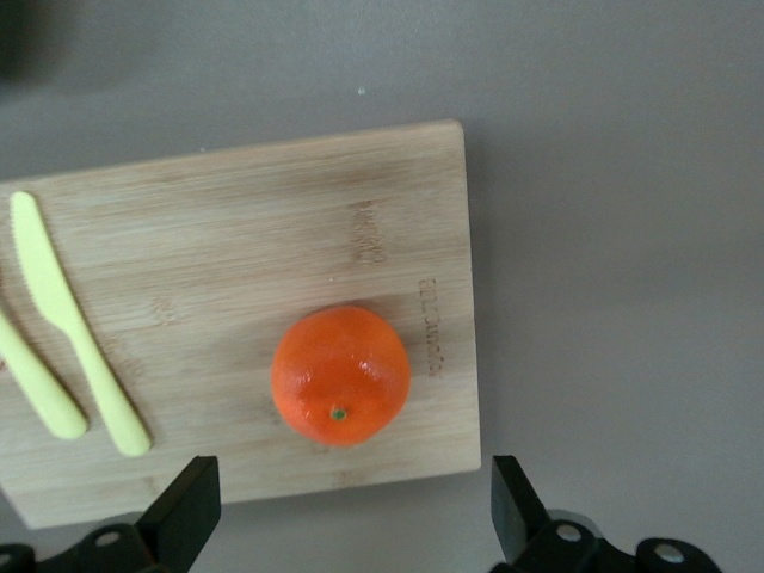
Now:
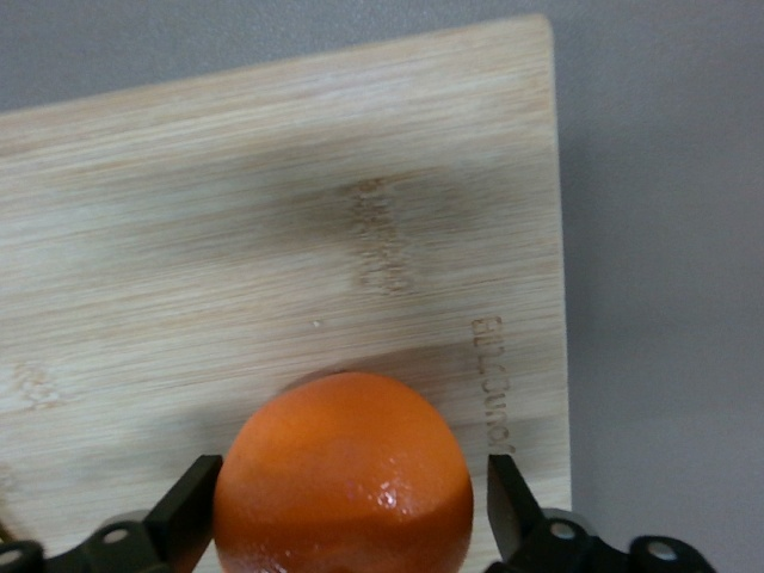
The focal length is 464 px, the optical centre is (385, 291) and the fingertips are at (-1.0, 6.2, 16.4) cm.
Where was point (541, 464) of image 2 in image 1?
[459, 369]
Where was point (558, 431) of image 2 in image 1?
[468, 349]
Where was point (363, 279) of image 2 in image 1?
[358, 255]
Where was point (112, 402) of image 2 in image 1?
[207, 323]
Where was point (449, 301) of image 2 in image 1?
[406, 269]
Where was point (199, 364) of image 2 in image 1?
[261, 301]
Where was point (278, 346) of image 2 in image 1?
[308, 292]
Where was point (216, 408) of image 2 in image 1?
[268, 328]
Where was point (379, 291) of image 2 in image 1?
[367, 262]
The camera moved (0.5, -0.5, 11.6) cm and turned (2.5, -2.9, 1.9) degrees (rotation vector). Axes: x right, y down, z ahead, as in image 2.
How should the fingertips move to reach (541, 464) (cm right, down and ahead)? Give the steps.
Same point in image 1: (459, 369)
Lens distortion: small
Corrected for the turn = (459, 369) rotated by (-2.5, 2.9, -1.9) degrees = (487, 388)
Disparity in y = 388 − 464 = -76 px
Pixels from centre = 388 − 291 = 97 px
Depth = (focal length × move down − pixels from centre × move ahead) ÷ disparity = (464 × (-0.5) − 97 × 11.6) ÷ (-76) = (-232 − 1125.2) ÷ (-76) = -1357.2 ÷ (-76) = 17.9 cm
Right of the camera = (x − centre x) × depth ÷ focal length = (541 − 385) × 17.9 ÷ 464 = 6.0 cm
Down from the camera = (y − centre y) × depth ÷ focal length = (464 − 291) × 17.9 ÷ 464 = 6.7 cm
From the fingertips = (right, down, depth) − fingertips = (6.0, 6.7, 17.9) − (-1.0, 6.2, 16.4) = (7.0, 0.5, 1.5) cm
Would the fingertips close on that exact spot? no
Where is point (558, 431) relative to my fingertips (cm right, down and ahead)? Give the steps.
Same point in image 1: (468, 349)
Lens distortion: small
Corrected for the turn = (468, 349) rotated by (-2.5, 2.9, -1.9) degrees = (495, 367)
Disparity in y = 367 − 431 = -64 px
Pixels from centre = 367 − 291 = 76 px
Depth = (focal length × move down − pixels from centre × move ahead) ÷ disparity = (464 × (-0.5) − 76 × 11.6) ÷ (-64) = (-232 − 881.6) ÷ (-64) = -1113.6 ÷ (-64) = 17.4 cm
Right of the camera = (x − centre x) × depth ÷ focal length = (558 − 385) × 17.4 ÷ 464 = 6.5 cm
Down from the camera = (y − centre y) × depth ÷ focal length = (431 − 291) × 17.4 ÷ 464 = 5.2 cm
From the fingertips = (right, down, depth) − fingertips = (6.5, 5.2, 17.4) − (-1.0, 6.2, 16.4) = (7.5, -1.0, 1.0) cm
Would the fingertips close on that exact spot? no
